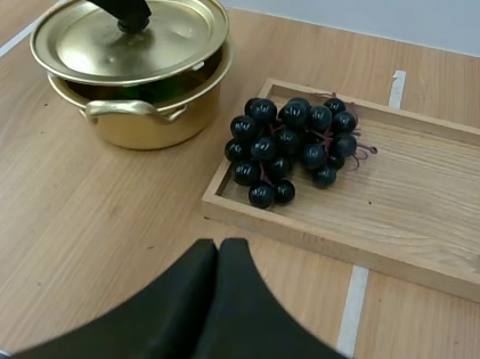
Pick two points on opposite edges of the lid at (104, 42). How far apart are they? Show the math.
Real size: about 16.7 cm
Edges: (37, 59), (225, 12)
Size in pixels = sqrt((225 - 37)^2 + (59 - 12)^2) = 194 px
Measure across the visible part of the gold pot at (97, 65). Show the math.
Real size: about 15.0 cm
Edges: (58, 94), (227, 35)
Size in pixels = sqrt((227 - 58)^2 + (94 - 35)^2) = 179 px
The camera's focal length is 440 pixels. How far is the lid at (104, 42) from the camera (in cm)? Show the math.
Distance from the camera = focal length * real size / size in pixels = 440 * 16.7 / 194 = 37.9 cm
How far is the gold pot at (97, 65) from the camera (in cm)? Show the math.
Distance from the camera = focal length * real size / size in pixels = 440 * 15.0 / 179 = 36.9 cm
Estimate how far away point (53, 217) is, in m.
0.36
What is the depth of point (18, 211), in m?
0.37
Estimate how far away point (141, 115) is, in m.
0.33
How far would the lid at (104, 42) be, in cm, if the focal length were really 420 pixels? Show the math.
Distance from the camera = focal length * real size / size in pixels = 420 * 16.7 / 194 = 36.2 cm
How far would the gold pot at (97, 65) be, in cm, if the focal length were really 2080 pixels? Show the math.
Distance from the camera = focal length * real size / size in pixels = 2080 * 15.0 / 179 = 174.3 cm
